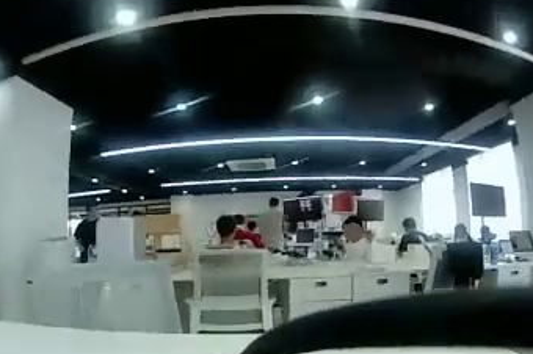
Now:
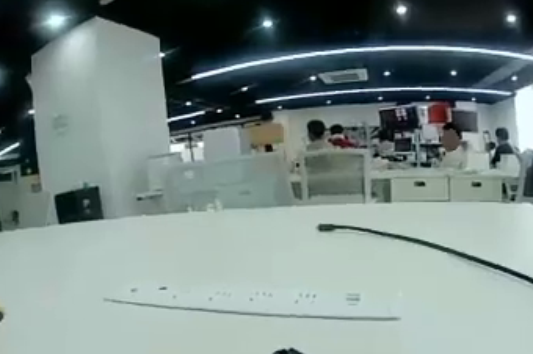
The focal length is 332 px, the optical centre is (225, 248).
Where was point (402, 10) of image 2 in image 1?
[319, 98]
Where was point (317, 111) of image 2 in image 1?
[220, 199]
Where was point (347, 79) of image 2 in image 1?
[254, 167]
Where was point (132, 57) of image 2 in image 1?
[43, 126]
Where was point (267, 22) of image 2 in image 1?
[183, 104]
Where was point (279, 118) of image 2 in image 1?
[181, 205]
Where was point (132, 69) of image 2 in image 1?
[41, 139]
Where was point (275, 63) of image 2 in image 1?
[185, 147]
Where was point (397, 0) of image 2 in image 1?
[315, 88]
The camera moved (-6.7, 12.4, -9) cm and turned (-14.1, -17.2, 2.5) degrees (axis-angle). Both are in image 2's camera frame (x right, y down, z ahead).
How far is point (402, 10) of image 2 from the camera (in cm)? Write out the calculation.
Match in image 1: (319, 98)
Lens distortion: too large to triangulate
Depth ≈ 290.1 cm
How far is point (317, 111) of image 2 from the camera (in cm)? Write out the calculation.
Match in image 1: (220, 199)
Lens distortion: too large to triangulate
Depth ≈ 550.9 cm
